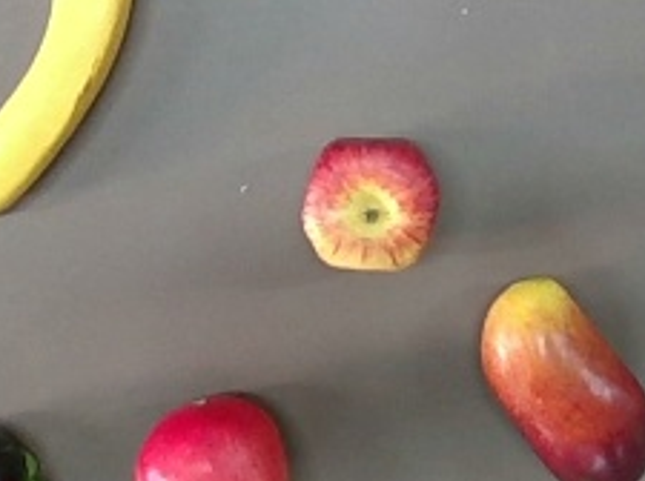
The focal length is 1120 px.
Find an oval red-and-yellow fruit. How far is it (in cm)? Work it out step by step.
Location: (563, 382)
Edge pixels: (518, 427), (614, 354)
Apparent size = √((614 − 518)² + (427 − 354)²) = 121 px
Real size ≈ 6.0 cm
Distance from the camera = focal length × real size / apparent size = 1120 × 6.0 / 121 = 55.5 cm
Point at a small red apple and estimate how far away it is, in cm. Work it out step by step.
Location: (371, 196)
Edge pixels: (305, 204), (437, 204)
Apparent size = 437 − 305 = 132 px
Real size ≈ 6.1 cm
Distance from the camera = focal length × real size / apparent size = 1120 × 6.1 / 132 = 51.8 cm
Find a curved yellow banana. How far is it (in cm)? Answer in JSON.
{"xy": [21, 138], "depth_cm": 53.9}
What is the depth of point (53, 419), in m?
0.606
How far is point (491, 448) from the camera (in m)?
0.601
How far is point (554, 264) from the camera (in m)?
0.580
